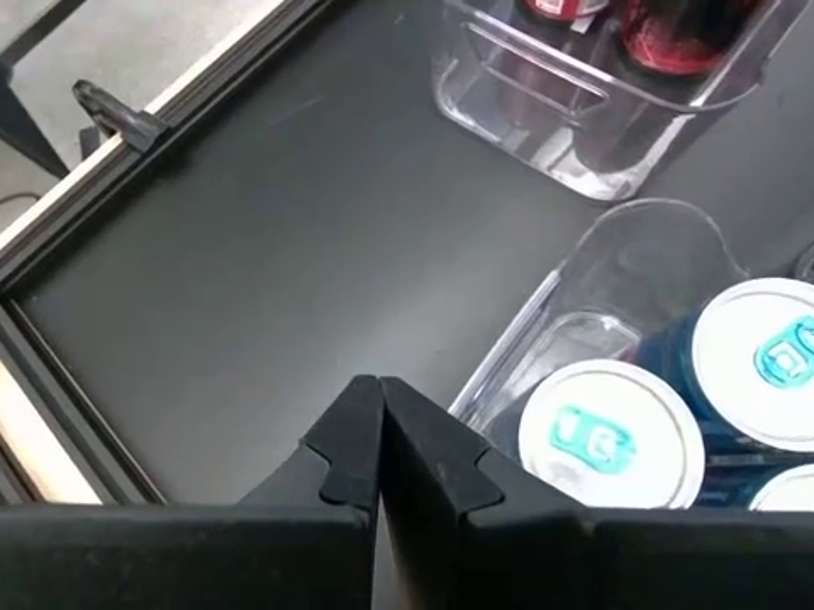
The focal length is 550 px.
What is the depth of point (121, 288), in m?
0.361
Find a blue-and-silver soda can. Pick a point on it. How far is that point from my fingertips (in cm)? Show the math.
Where the fingertips would meet: pixel (378, 405), depth ≈ 11.0 cm
Blue-and-silver soda can: pixel (760, 361), depth ≈ 16.0 cm
Forward = object depth − fingertip depth = 16.0 − 11.0 = 5.0 cm
Right of the fingertips ≈ 11.8 cm
Down from the fingertips ≈ -0.4 cm
Distance = √(forward² + right² + down²) = √(5.0² + 11.8² + (-0.4)²) = 12.8 cm
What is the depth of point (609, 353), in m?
0.298
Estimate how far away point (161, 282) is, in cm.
35.8
